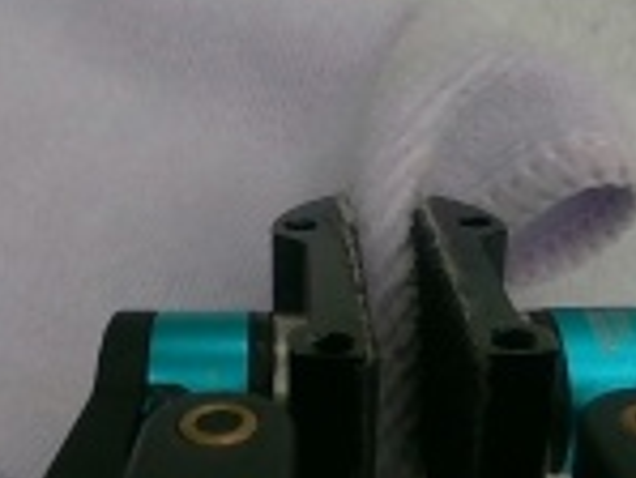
The distance between the camera and pixel x=330, y=364 comes out to 3.0 inches.
The distance between the camera and pixel x=300, y=241 comes out to 3.7 inches.
Measured from the camera, pixel x=134, y=134 sits behind pixel x=232, y=330 by 1.9 inches.
Measured point to point, pixel x=330, y=364 and pixel x=300, y=241 are 0.8 inches apart.
